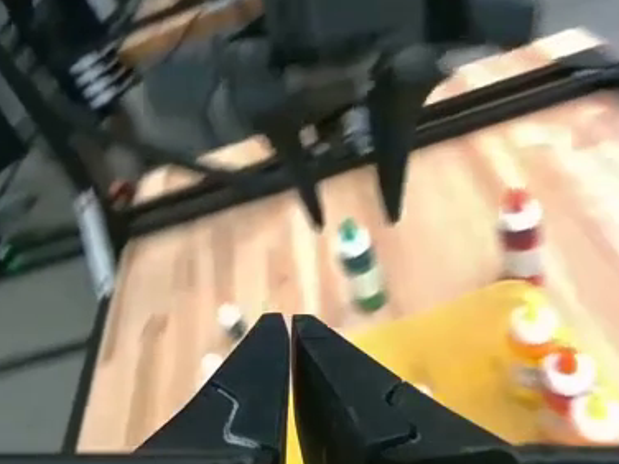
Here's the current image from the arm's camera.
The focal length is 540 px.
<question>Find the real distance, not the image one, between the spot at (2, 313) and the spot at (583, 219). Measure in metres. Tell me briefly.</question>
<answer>Approximately 2.369 m.</answer>
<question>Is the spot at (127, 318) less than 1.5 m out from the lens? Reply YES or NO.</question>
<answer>YES.</answer>
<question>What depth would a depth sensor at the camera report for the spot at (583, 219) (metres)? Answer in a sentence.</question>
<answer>I'd estimate 0.603 m.</answer>
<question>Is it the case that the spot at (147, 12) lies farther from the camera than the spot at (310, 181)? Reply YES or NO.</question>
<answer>YES.</answer>
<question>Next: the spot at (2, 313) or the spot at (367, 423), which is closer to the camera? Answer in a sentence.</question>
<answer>The spot at (367, 423) is nearer the lens.</answer>
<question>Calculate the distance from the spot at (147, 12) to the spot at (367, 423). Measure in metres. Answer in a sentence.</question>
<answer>They're about 1.945 m apart.</answer>
